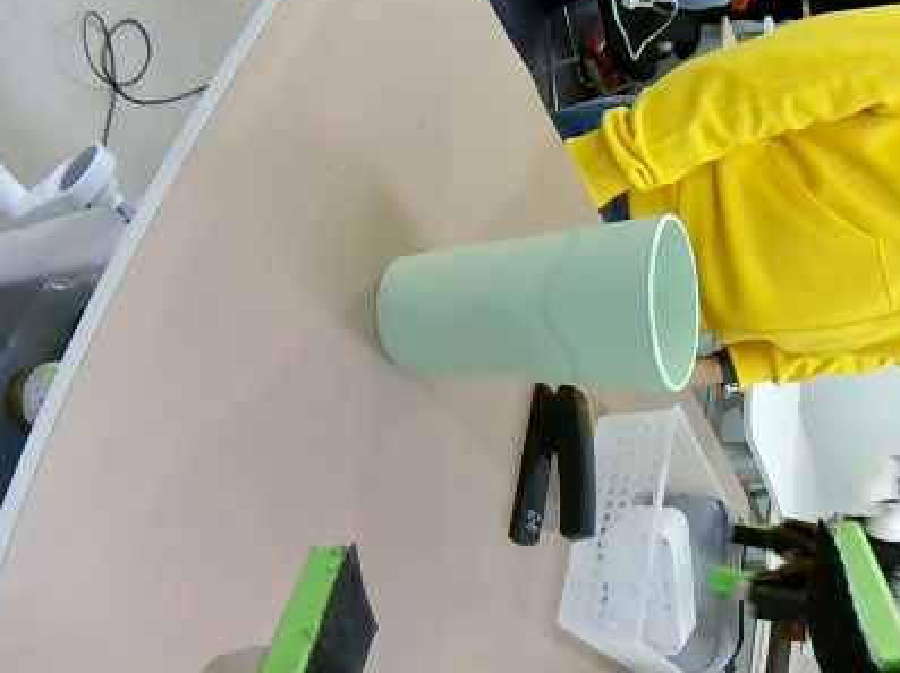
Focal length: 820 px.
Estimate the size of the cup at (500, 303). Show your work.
Actual span ≈ 17.5 cm
Edges: (377, 303), (697, 303)
Span in pixels = 697 − 377 = 320 px
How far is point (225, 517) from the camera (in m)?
0.338
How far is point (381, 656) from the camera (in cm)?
43.1
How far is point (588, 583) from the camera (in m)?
0.651
